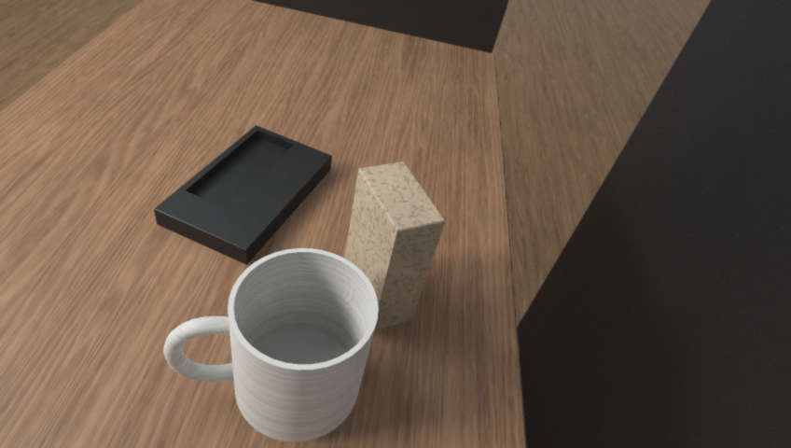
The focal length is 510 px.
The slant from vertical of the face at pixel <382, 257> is 0 deg.
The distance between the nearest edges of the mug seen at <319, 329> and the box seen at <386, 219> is 2.5 cm.
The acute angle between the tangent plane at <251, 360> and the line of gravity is 0 deg.
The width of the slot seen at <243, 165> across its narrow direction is 4.1 cm.
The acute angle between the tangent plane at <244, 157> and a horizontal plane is 1 deg.
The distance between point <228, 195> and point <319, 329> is 15.8 cm.
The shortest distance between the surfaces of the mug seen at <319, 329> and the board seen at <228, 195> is 6.9 cm.
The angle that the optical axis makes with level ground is 43 deg.
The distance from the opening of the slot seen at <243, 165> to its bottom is 0.9 cm.
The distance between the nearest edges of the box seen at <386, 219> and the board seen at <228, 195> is 6.9 cm.
